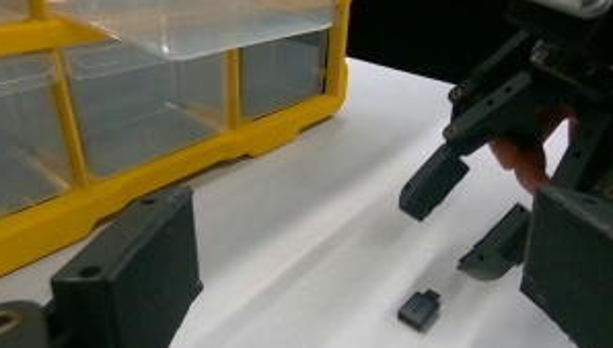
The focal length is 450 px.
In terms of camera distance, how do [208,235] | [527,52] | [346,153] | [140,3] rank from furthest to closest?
[346,153] → [208,235] → [527,52] → [140,3]

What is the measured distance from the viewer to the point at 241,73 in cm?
34.2

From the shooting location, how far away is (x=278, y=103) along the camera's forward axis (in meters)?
0.391

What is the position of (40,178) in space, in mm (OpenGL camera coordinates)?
(-146, -2, -252)

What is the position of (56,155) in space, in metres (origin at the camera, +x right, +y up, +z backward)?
(-0.138, 0.010, -0.254)

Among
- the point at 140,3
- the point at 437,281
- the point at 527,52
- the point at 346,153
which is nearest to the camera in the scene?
the point at 140,3

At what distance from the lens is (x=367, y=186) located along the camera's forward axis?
339 mm

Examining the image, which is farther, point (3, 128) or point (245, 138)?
point (245, 138)

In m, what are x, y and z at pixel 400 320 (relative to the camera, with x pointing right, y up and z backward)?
(0.048, -0.074, -0.224)

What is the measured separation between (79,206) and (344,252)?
0.508 ft

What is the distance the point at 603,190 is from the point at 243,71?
253 millimetres

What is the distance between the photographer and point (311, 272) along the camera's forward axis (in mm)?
253

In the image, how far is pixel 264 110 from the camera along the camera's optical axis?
0.376m

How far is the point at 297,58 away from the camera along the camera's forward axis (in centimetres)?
39.2

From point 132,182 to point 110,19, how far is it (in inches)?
4.38

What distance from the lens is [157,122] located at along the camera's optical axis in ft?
0.981

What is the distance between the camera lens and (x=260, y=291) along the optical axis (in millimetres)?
238

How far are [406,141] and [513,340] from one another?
9.01 inches

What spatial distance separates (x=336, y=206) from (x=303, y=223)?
0.031 m

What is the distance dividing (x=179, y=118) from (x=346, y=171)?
0.132 metres

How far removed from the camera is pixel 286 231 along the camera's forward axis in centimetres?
28.4

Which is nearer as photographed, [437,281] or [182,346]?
[182,346]
